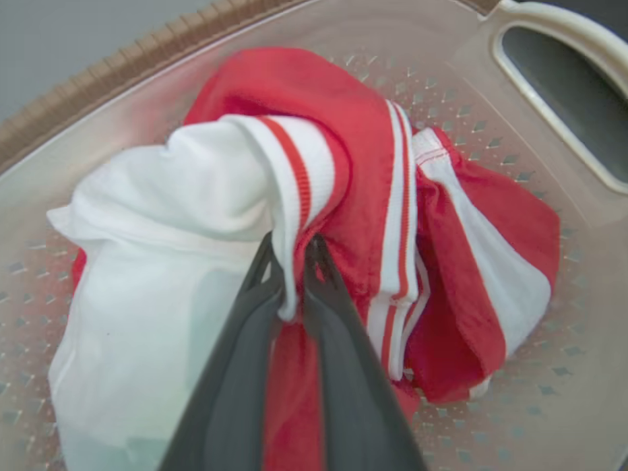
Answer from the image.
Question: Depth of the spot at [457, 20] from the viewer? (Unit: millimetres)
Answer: 160 mm

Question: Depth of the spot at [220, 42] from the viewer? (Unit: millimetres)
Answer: 125 mm

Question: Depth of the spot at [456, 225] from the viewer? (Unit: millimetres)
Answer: 161 mm

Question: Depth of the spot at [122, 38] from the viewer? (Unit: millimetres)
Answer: 268 mm

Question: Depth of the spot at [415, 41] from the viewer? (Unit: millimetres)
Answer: 175 mm

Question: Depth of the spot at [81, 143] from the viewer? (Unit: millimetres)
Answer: 115 mm

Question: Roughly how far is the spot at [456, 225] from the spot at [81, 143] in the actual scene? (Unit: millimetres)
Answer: 164 mm

